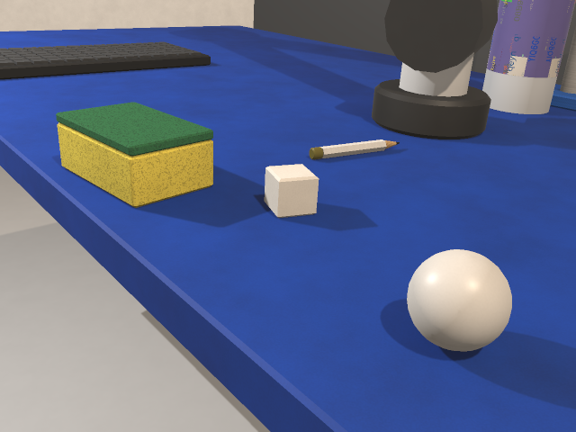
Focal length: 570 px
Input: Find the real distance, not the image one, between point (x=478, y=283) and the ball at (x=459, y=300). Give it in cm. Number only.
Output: 1.0
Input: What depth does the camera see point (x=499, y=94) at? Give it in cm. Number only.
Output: 63.0
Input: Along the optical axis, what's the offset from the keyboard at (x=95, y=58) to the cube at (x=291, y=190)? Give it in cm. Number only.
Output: -38.5
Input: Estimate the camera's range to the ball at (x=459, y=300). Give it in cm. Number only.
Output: 20.6
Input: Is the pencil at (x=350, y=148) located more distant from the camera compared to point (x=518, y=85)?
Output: No
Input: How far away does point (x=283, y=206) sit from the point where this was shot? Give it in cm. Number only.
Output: 33.2
